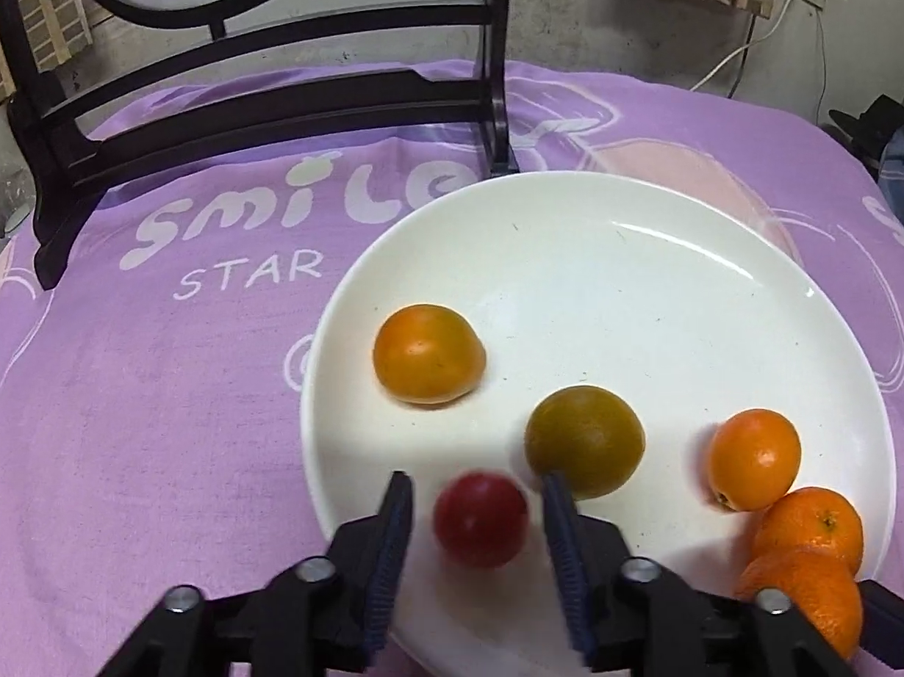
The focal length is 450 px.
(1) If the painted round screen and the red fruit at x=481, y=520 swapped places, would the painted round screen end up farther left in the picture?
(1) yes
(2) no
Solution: 2
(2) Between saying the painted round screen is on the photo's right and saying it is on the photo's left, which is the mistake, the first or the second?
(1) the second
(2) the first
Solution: 2
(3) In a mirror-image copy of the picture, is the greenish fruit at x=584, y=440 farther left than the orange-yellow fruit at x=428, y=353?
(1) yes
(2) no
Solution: 1
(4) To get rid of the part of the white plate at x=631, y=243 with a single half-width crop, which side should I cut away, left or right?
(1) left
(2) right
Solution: 2
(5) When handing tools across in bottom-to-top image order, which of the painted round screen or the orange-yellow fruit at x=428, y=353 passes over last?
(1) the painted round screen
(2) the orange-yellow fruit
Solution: 1
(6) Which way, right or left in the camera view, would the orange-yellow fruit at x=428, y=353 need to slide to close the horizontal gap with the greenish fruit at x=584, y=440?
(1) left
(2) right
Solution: 2
